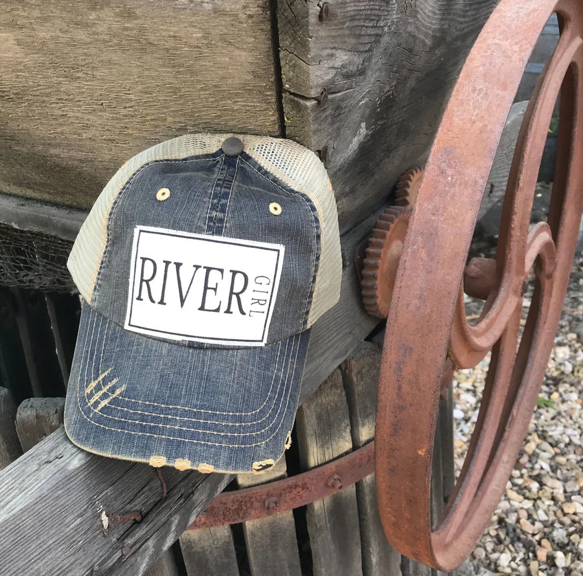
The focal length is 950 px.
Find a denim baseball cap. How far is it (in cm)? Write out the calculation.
Position in the image: (202, 302)
Edges: (150, 463), (254, 136)
Size in the image = √((254 − 150)² + (463 − 136)²) = 343 px
True size ≈ 23.5 cm
Depth = focal length × true size / size in the image = 950 × 23.5 / 343 = 65.1 cm
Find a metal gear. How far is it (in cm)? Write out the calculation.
Position in the image: (383, 260)
Edges: (371, 314), (396, 206)
Size in the image = √((396 − 371)² + (314 − 206)²) = 111 px
True size ≈ 9.5 cm
Depth = focal length × true size / size in the image = 950 × 9.5 / 111 = 81.3 cm
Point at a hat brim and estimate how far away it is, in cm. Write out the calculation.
Position in the image: (181, 399)
Edges: (68, 387), (294, 409)
Size in the image = √((294 − 68)² + (409 − 387)²) = 227 px
True size ≈ 15.3 cm
Depth = focal length × true size / size in the image = 950 × 15.3 / 227 = 64.0 cm
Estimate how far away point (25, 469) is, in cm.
60.1
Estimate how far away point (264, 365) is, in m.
0.66
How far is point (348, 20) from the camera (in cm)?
65.6
